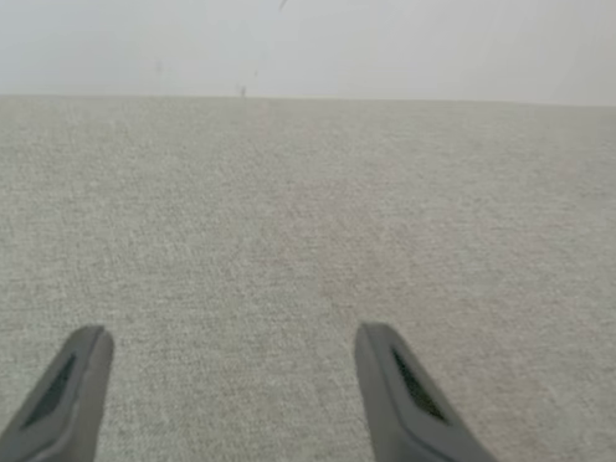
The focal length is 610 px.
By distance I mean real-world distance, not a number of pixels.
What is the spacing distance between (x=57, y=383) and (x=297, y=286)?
12.3cm

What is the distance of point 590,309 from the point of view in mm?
225

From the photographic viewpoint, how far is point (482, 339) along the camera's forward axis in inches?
7.84

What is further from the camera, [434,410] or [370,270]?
[370,270]

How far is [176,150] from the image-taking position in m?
0.27

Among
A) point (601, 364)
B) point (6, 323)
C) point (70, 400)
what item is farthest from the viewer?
point (601, 364)

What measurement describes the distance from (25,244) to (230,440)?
99mm

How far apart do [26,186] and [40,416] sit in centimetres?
16.9

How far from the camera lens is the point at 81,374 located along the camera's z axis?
0.08 meters

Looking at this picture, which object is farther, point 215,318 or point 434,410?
point 215,318

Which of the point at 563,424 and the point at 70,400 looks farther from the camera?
the point at 563,424

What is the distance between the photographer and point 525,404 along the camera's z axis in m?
0.18

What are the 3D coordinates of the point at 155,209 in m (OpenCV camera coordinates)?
(-0.057, -0.008, 0.225)

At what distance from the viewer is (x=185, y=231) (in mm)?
216

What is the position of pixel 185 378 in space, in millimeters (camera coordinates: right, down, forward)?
(-33, 40, 161)

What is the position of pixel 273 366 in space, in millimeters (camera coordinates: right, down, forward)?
(-10, 38, 171)

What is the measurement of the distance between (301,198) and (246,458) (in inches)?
4.95

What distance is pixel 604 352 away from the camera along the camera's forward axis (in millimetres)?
207

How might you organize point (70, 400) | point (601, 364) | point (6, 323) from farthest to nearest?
point (601, 364) > point (6, 323) > point (70, 400)

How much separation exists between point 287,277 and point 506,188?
0.14 m

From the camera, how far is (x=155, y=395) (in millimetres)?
154

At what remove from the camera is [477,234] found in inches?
9.96
